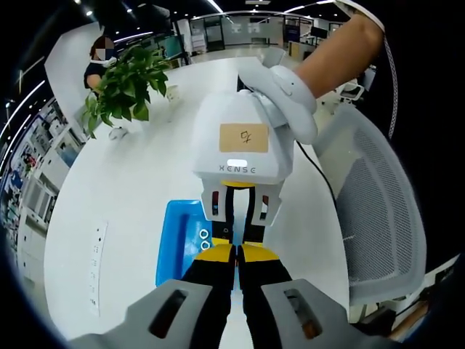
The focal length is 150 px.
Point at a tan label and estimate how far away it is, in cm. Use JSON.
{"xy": [237, 137], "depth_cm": 7.9}
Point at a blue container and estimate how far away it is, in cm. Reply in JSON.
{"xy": [184, 222], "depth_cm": 29.4}
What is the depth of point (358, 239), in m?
0.239
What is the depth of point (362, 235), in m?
0.233
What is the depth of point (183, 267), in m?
0.238
